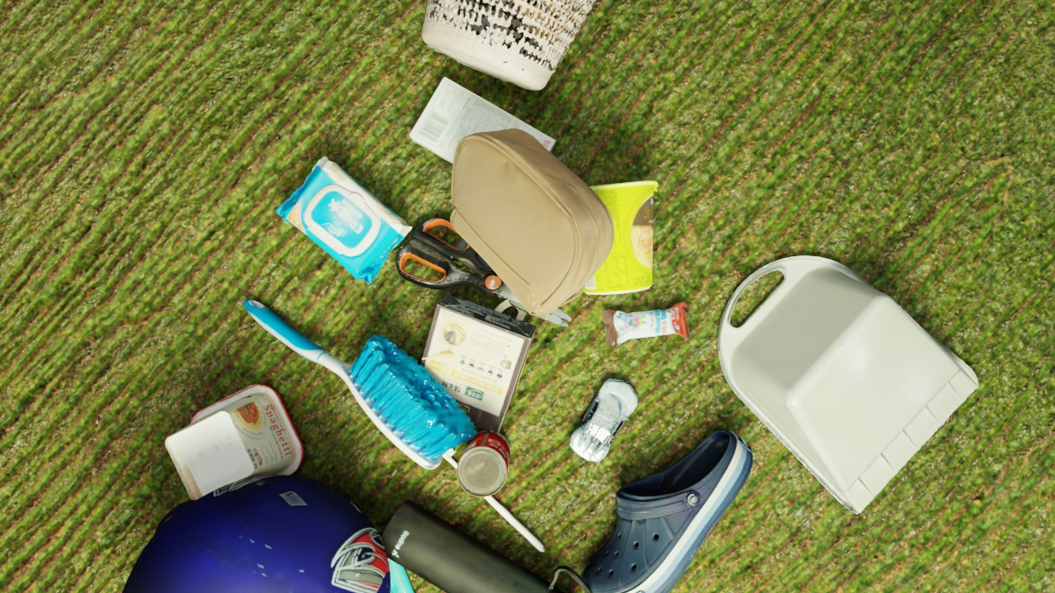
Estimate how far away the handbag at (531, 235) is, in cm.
81.3
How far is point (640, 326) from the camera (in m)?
0.89
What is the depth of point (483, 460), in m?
0.82
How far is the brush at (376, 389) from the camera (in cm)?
86.4
